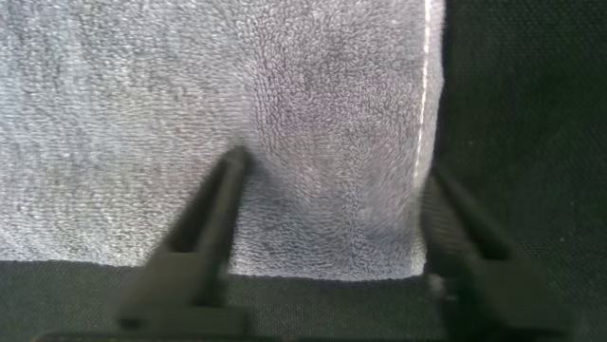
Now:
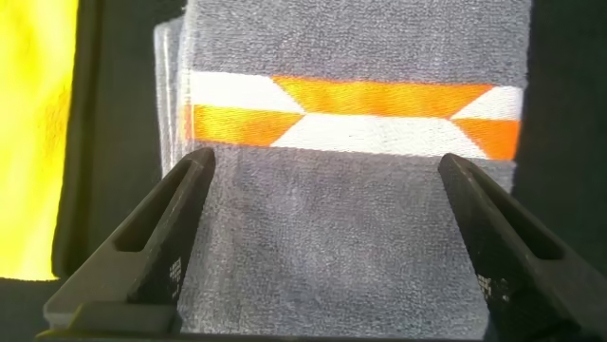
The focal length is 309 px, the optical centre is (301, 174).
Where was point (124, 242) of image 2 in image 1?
on the gripper
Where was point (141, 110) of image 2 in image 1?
out of view
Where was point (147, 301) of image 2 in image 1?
on the gripper
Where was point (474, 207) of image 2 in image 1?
on the gripper
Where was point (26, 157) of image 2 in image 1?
out of view
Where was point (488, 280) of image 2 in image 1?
on the gripper
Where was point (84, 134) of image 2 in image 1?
out of view
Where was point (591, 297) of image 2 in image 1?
on the gripper
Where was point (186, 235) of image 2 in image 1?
on the gripper
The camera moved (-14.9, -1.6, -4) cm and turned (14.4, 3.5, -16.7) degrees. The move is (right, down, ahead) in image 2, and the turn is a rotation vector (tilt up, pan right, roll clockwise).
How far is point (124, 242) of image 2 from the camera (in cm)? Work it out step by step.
Same point in image 1: it moves with the camera, so can't triangulate
Depth ~ 8.0 cm
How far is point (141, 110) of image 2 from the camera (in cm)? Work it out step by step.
Same point in image 1: out of view, so can't triangulate
Depth ~ 18.8 cm
